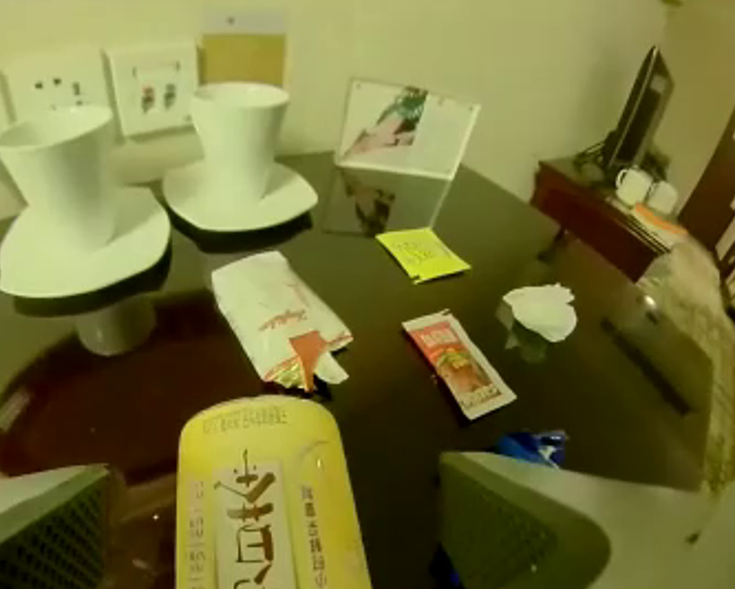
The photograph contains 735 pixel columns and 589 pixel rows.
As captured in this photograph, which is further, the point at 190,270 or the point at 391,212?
the point at 391,212

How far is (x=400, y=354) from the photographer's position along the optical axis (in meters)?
0.22

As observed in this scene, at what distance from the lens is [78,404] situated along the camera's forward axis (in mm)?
127

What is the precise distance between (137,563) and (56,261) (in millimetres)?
210

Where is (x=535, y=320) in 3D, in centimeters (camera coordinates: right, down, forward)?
(13.8, 2.1, 27.4)

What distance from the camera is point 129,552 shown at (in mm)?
96

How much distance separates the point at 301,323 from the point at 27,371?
16.9 cm

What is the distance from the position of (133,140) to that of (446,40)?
0.50 m

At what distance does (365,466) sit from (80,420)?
151 millimetres

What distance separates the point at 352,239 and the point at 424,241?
0.07 meters

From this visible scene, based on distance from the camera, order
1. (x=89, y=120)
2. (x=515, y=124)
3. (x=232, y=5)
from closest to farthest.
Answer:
(x=89, y=120) < (x=232, y=5) < (x=515, y=124)

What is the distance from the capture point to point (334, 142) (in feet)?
1.48

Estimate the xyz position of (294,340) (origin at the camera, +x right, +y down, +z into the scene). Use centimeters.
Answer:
(-4.0, 2.6, 18.1)

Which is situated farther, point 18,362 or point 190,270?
point 190,270

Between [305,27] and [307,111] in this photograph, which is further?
[307,111]

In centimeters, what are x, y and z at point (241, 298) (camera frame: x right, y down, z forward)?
(-7.7, 0.3, 19.5)

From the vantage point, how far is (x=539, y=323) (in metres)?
0.27

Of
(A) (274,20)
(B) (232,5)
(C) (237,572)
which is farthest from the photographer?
(A) (274,20)

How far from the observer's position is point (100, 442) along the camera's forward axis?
0.12 meters

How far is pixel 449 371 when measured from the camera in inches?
8.58

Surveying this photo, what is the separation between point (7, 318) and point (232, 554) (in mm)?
219

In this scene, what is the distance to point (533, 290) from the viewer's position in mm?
296

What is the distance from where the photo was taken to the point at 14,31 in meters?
0.13
